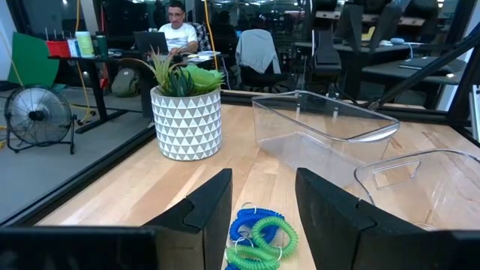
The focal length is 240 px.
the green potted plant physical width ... 122 mm.
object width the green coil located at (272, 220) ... 52 mm.
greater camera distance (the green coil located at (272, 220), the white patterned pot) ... The white patterned pot.
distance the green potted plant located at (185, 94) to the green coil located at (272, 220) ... 255 mm.
